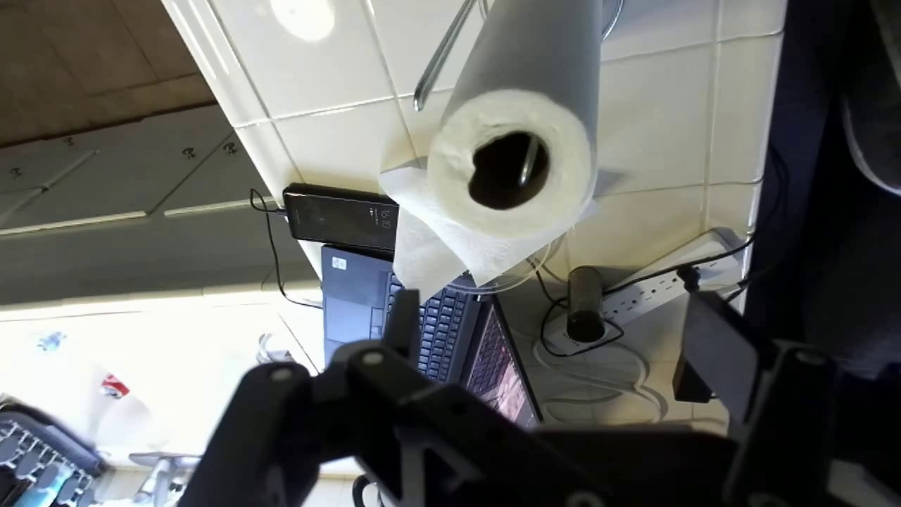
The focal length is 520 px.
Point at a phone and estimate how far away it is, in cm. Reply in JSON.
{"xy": [342, 217], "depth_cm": 65.1}
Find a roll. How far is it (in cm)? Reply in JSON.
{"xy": [521, 110], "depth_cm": 22.8}
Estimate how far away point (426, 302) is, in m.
0.72
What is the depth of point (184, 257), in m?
0.94
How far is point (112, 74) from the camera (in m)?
1.62
